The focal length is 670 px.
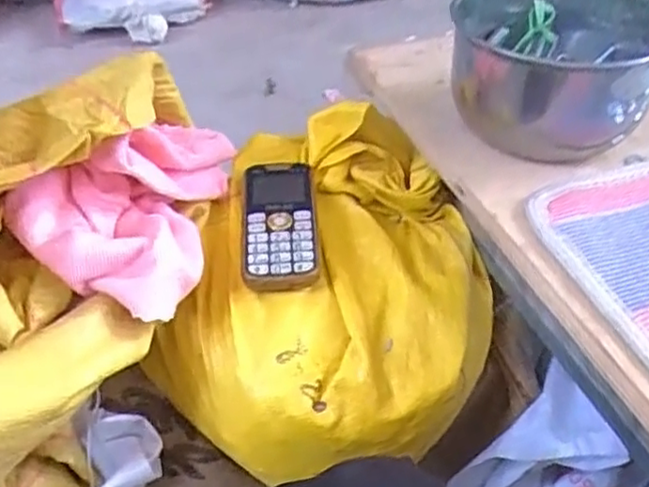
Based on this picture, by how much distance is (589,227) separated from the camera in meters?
0.45

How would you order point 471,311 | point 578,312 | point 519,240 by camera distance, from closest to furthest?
1. point 578,312
2. point 519,240
3. point 471,311

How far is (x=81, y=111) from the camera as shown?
478 mm

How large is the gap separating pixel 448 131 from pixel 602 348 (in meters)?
0.26

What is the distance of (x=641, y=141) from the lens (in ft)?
1.80

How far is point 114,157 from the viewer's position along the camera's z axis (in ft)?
1.56

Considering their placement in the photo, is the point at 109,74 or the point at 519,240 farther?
the point at 109,74

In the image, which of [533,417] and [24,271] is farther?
[533,417]

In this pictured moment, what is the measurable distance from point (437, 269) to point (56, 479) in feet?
1.10

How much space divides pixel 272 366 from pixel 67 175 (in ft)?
0.64

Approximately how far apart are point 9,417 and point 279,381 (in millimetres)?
168

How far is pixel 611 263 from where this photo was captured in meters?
0.42

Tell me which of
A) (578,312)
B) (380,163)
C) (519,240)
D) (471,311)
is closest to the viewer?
(578,312)

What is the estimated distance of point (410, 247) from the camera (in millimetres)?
569

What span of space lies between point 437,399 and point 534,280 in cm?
11.6

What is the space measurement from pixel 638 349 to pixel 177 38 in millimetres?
2200

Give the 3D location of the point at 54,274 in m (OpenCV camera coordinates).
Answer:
(-0.181, 0.021, 0.459)

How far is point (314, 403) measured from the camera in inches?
18.29

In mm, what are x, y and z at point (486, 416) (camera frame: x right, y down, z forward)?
(146, 155, 589)

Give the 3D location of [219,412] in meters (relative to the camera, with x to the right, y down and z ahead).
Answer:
(-0.075, 0.121, 0.483)

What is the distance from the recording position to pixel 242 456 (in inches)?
19.03

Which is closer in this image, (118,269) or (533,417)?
(118,269)

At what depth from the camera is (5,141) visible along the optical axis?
18.75 inches
